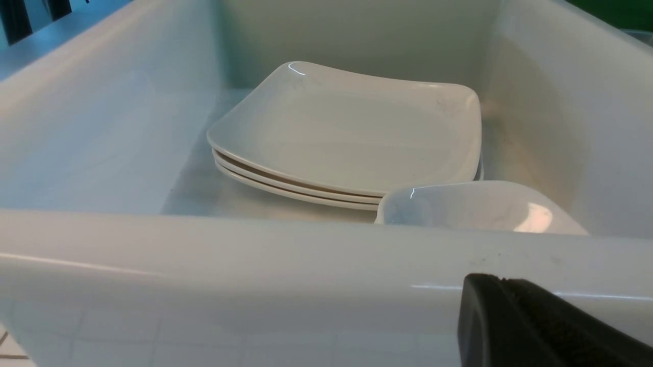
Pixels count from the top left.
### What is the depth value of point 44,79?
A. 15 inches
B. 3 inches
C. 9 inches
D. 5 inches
C

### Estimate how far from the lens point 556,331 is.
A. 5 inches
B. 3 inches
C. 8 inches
B

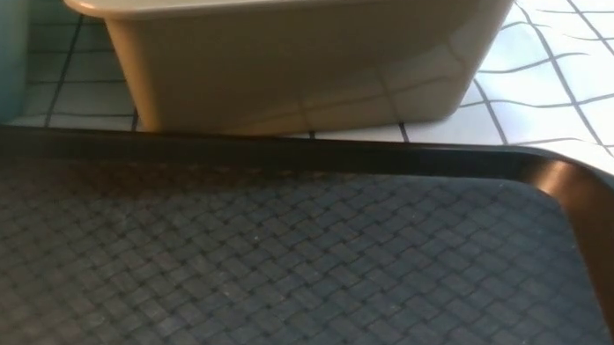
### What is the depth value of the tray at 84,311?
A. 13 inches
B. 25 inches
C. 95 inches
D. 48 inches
A

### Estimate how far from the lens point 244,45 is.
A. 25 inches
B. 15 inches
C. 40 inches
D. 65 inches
B

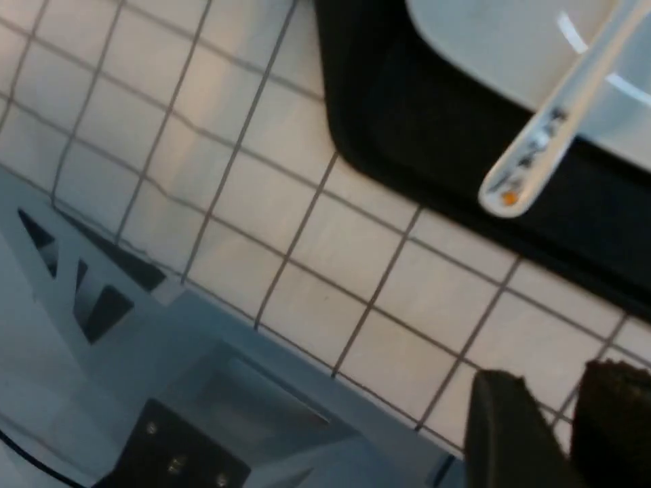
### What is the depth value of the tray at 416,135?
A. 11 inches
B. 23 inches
A

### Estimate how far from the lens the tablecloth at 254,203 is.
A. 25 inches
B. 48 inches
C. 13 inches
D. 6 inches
C

